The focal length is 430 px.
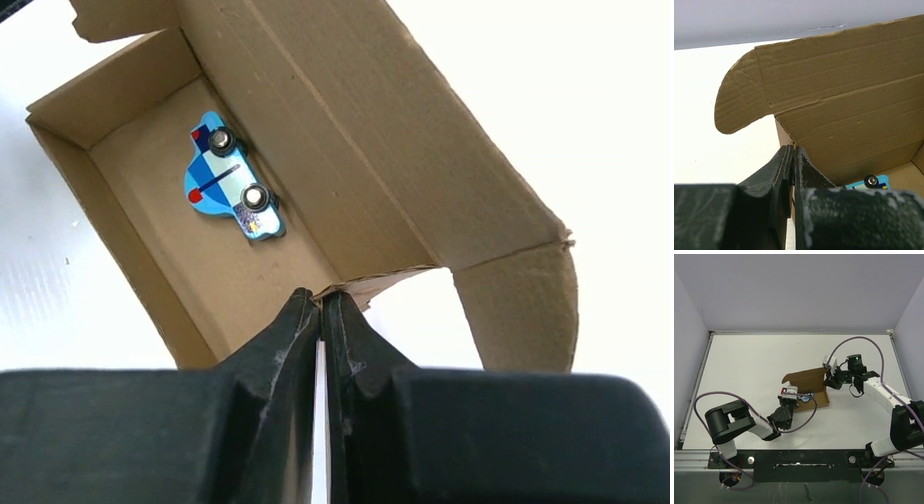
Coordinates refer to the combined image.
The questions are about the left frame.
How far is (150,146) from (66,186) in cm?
5.7

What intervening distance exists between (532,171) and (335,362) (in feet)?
0.766

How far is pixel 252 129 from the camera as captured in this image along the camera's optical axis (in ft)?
0.797

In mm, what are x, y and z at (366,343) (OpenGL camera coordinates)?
(7, -20, -94)

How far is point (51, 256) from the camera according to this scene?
255mm

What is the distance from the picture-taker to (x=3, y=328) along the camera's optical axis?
0.250 metres

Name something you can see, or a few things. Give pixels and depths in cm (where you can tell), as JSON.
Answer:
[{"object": "box", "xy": [310, 121]}, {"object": "car", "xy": [231, 181], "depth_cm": 24.7}]

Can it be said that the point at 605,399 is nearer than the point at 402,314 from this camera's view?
Yes

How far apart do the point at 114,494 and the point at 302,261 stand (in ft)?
0.755

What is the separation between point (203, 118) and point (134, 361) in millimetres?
150

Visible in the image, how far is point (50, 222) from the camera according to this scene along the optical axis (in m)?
0.257

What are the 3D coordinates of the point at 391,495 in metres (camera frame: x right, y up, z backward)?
(0.004, -0.018, -0.031)

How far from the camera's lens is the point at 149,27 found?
0.211m

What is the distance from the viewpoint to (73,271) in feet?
0.834

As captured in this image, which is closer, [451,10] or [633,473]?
[633,473]

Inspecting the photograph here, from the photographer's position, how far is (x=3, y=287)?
0.252m

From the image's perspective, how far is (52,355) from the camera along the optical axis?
0.817 feet
